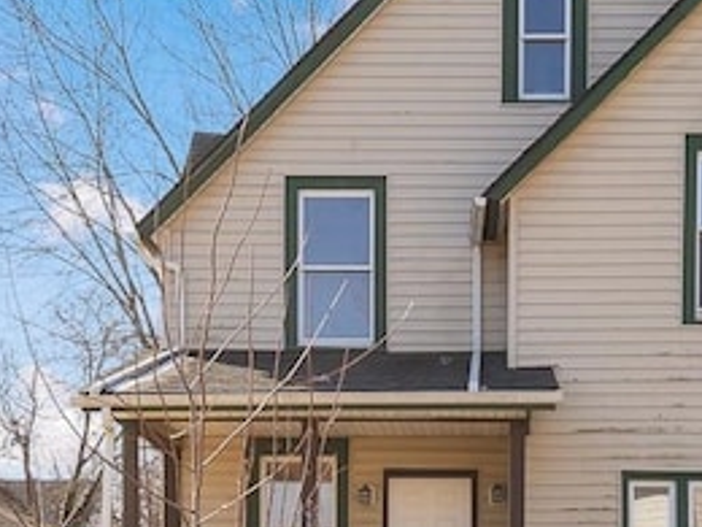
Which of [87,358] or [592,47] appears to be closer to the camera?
[592,47]

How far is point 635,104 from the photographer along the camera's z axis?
12212mm

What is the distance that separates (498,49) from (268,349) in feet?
12.9

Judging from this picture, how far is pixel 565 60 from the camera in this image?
13.5 meters

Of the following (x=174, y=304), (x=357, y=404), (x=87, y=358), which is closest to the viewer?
(x=357, y=404)

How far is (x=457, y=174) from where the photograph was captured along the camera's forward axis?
13.2 m

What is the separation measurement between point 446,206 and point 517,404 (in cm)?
282

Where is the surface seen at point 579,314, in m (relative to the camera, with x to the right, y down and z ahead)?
(2.17, 0.49, 12.03)

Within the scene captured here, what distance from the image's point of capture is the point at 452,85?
13382 millimetres

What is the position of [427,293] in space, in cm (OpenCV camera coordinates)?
(80, 31, 1309)

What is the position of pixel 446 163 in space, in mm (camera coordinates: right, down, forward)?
(994, -1025, 13231)

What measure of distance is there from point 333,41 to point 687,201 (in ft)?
12.9

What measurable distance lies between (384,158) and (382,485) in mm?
3373

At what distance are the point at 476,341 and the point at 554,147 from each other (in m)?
2.09

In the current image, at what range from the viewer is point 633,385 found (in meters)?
11.9

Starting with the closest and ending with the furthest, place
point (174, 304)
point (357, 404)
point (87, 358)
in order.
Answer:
point (357, 404) → point (174, 304) → point (87, 358)

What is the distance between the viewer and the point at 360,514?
1274cm

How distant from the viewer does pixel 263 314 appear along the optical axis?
13.1 metres

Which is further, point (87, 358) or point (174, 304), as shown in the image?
point (87, 358)

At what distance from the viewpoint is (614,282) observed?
12049mm

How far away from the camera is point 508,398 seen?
11016 millimetres

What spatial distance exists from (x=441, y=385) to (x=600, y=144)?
2.80 m
